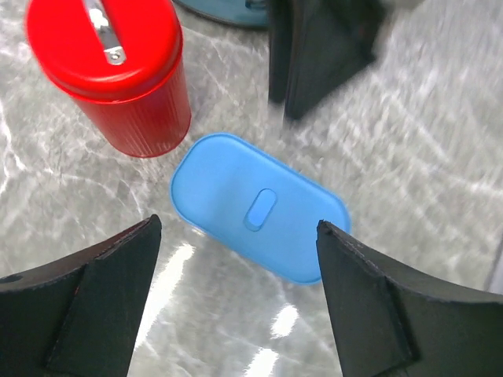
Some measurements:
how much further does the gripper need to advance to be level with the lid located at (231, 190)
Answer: 11.8 cm along the approach axis.
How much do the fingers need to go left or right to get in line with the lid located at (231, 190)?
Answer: Around 1.5 cm to the left.
